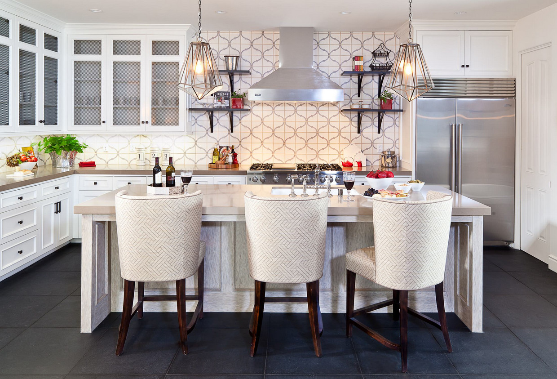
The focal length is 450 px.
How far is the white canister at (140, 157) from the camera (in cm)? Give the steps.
Opposite edges: (140, 147), (140, 165)
Physical span ≈ 21.8 cm
Span in pixels = 165 - 147 = 18 px
Depth = focal length × physical span / span in pixels = 450 × 21.8 / 18 = 545.0 cm
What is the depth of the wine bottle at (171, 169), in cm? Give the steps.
Opposite edges: (170, 156), (170, 186)
Physical span ≈ 20.0 cm
Span in pixels = 186 - 156 = 30 px
Depth = focal length × physical span / span in pixels = 450 × 20.0 / 30 = 300.0 cm
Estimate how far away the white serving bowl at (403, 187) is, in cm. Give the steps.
Opposite edges: (394, 185), (410, 189)
Physical span ≈ 11.9 cm
Span in pixels = √((410 - 394)² + (189 - 185)²) = 16 px
Depth = focal length × physical span / span in pixels = 450 × 11.9 / 16 = 334.7 cm
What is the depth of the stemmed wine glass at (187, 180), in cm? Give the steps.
Opposite edges: (186, 169), (186, 194)
Physical span ≈ 16.5 cm
Span in pixels = 194 - 169 = 25 px
Depth = focal length × physical span / span in pixels = 450 × 16.5 / 25 = 297.0 cm
